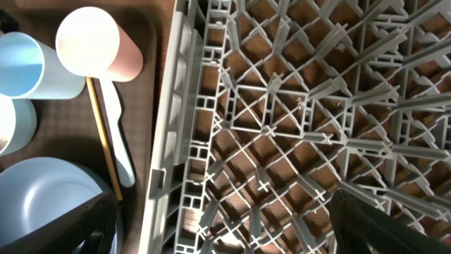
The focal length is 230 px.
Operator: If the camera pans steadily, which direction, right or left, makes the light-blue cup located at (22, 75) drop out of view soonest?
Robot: Right.
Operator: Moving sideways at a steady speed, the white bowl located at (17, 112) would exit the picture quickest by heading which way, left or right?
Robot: Left.
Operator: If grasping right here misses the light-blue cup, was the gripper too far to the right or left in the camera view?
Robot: Right.
